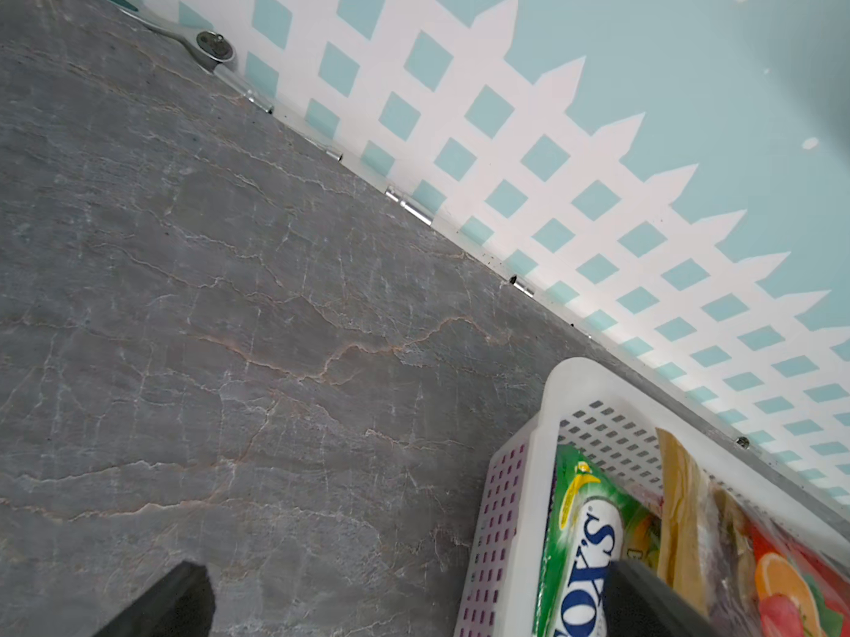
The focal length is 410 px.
Need the left-right offset of the green candy bag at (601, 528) wrt the fingertips. Compared with the fingertips, the green candy bag sits off to the side by 0.114 meters right.
What is the lateral distance, with direction, from the gripper tips to the white basket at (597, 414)? To line the gripper up with the white basket, it needs to move 0.132 meters right.
How far past the fingertips, in the pointing direction, is the green candy bag? For the fingertips to be even with the green candy bag, the arm must advance 0.105 meters.
